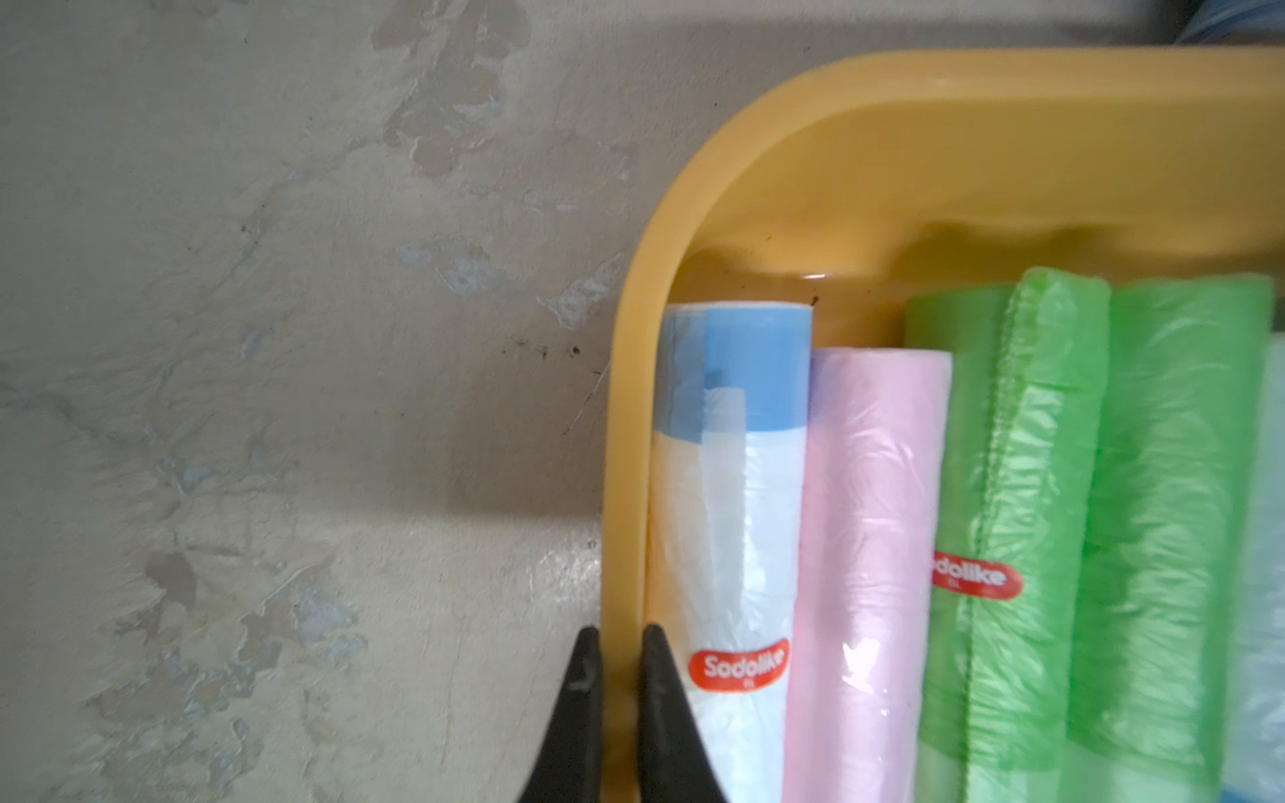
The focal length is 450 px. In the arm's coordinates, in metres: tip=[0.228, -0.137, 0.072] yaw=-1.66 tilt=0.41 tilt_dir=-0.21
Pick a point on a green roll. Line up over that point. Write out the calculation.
Green roll: pixel (1153, 453)
Spot straight below the gripper: (621, 643)
Offset right in the picture ~ 0.134 m
Offset up in the picture ~ 0.034 m
Picture right, in the arm's axes = (cos(yaw), sin(yaw)) = (cos(-1.66), sin(-1.66)) = (-0.089, -0.996)
Picture up, in the arm's axes = (-sin(yaw), cos(yaw)) = (0.996, -0.089)
Move = offset right * picture right + offset up * picture up = 0.134 * (-0.089, -0.996) + 0.034 * (0.996, -0.089) = (0.022, -0.136) m
Target = tip + move = (0.228, -0.137) + (0.022, -0.136) = (0.250, -0.273) m
Distance to move = sqrt(0.022**2 + (-0.136)**2) = 0.138 m
Already lined up (within 0.02 m)? 0.138 >= 0.02, so no
